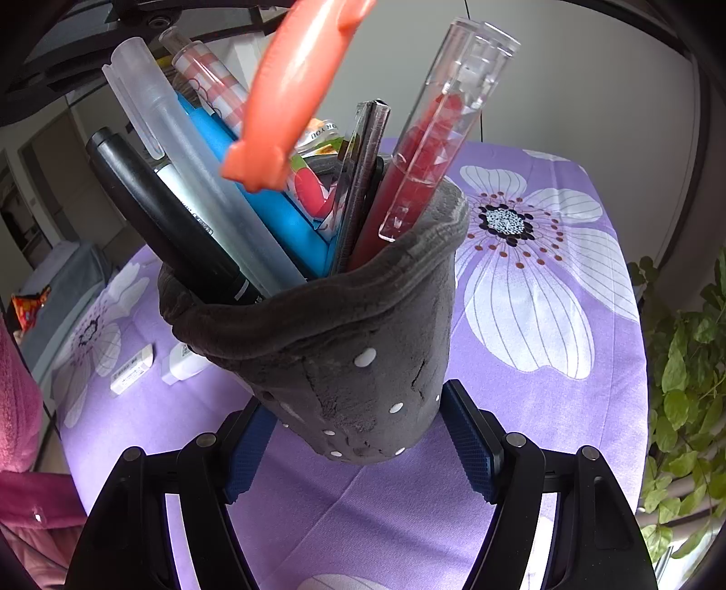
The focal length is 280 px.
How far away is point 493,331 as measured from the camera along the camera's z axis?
14.0cm

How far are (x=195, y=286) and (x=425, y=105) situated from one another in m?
0.060

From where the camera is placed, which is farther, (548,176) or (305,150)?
(305,150)

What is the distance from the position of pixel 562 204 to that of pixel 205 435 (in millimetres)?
307

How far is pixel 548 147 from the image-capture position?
0.412m

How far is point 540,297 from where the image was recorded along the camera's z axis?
146mm

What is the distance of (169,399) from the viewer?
149mm

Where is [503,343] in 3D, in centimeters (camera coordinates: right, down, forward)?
(7.5, 1.8, 13.4)

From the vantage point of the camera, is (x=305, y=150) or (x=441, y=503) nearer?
(x=441, y=503)

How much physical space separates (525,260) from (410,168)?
159mm

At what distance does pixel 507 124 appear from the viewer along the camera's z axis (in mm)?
425

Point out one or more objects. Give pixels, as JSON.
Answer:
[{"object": "grey plush pen pot", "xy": [359, 345]}]

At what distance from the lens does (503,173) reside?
10.05 inches

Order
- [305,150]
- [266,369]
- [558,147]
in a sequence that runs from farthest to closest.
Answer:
[558,147] → [305,150] → [266,369]

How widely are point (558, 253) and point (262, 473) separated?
0.232 m

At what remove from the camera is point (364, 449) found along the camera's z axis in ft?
0.278

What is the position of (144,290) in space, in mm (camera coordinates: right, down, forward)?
(-245, -23, 248)

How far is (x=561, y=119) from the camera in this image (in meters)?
0.350
